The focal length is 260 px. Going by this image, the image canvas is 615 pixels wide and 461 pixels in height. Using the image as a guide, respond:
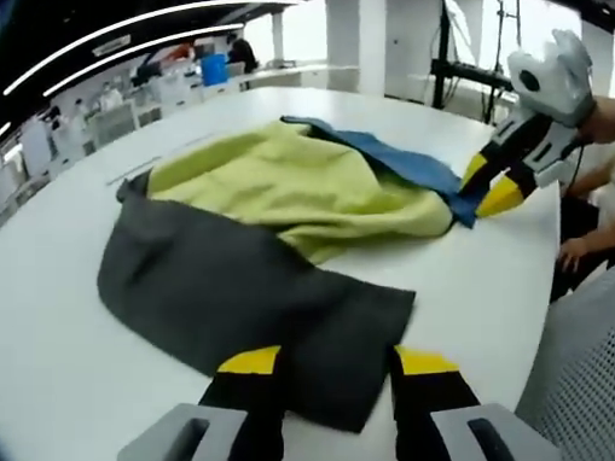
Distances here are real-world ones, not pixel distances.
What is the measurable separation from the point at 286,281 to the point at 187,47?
677.4 centimetres

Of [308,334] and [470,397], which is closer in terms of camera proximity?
[470,397]

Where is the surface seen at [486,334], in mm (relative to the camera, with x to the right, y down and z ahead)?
(102, 61, 113)

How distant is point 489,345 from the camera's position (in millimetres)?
107

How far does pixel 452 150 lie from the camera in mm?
319

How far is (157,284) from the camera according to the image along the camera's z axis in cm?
15.9

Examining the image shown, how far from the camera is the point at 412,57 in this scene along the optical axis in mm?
3775

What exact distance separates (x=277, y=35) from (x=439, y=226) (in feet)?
21.358

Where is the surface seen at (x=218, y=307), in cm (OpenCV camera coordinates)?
(-5.4, 4.5, 14.3)

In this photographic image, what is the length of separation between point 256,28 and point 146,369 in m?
6.802

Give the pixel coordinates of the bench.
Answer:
[48,356]

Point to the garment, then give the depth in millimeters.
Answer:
[290,193], 204 millimeters

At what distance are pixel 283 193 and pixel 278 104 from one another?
539mm

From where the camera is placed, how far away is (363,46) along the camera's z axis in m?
3.372

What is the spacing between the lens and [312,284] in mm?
154

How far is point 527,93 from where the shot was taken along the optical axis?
14.0 centimetres

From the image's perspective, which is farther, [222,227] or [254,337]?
[222,227]

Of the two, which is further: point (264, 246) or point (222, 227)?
point (222, 227)

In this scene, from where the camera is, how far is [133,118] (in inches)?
63.92
